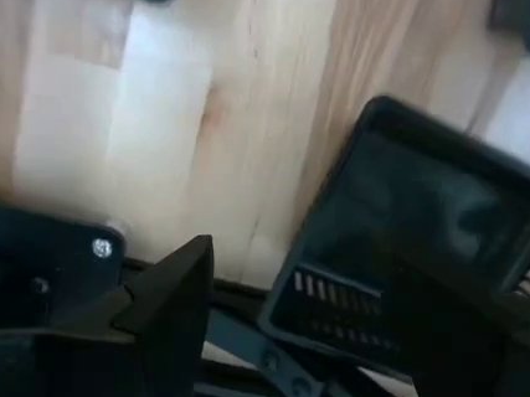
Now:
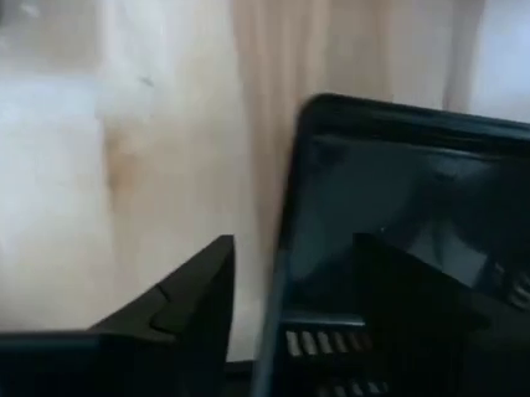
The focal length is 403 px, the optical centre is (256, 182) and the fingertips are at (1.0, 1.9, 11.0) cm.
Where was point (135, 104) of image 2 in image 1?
[241, 68]
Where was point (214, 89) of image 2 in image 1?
[300, 74]
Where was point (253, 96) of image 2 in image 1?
[327, 88]
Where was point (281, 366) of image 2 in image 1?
[285, 296]
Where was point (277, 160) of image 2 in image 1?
[328, 142]
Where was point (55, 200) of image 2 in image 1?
[160, 121]
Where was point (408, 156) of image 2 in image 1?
[431, 169]
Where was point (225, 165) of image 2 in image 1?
[289, 135]
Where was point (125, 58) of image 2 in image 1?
[246, 33]
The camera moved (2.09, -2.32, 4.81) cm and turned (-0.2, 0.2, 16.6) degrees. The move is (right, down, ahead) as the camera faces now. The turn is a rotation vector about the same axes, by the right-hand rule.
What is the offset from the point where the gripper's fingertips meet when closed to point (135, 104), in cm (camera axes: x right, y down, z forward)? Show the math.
Match in image 1: (241, 68)
Lens distortion: small
Without the rotation = (241, 68) rotated by (0.2, -0.2, -16.6) degrees = (207, 76)
Parallax in x = 207 - 135 = 72 px
Pixels from centre = 207 - 256 = -49 px
Depth = (focal length · move right - pixels from centre · move ahead) / parallax = (403 · 2.09 - (-49) · 4.81) / 72 = (842.27 - (-235.69)) / 72 = 1077.96 / 72 = 15.0 cm
Right of the camera = (x - centre x) · depth / focal length = (135 - 256) · 15.0 / 403 = -4.5 cm
Down from the camera = (y - centre y) · depth / focal length = (104 - 182) · 15.0 / 403 = -2.9 cm
From the fingertips = (right, down, depth) - fingertips = (-4.5, -2.9, 15.0) - (1.0, 1.9, 11.0) = (-5.5, -4.8, 4.0) cm
Between the fingers? no
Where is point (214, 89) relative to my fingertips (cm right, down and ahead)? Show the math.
Match in image 1: (300, 74)
Lens distortion: small
Without the rotation = (300, 74) rotated by (0.2, -0.2, -16.6) degrees = (266, 65)
Parallax in x = 266 - 214 = 52 px
Pixels from centre = 266 - 256 = 10 px
Depth = (focal length · move right - pixels from centre · move ahead) / parallax = (403 · 2.09 - 10 · 4.81) / 52 = (842.27 - 48.1) / 52 = 794.17 / 52 = 15.3 cm
Right of the camera = (x - centre x) · depth / focal length = (214 - 256) · 15.3 / 403 = -1.6 cm
Down from the camera = (y - centre y) · depth / focal length = (89 - 182) · 15.3 / 403 = -3.5 cm
From the fingertips = (right, down, depth) - fingertips = (-1.6, -3.5, 15.3) - (1.0, 1.9, 11.0) = (-2.6, -5.4, 4.3) cm
Between the fingers? no
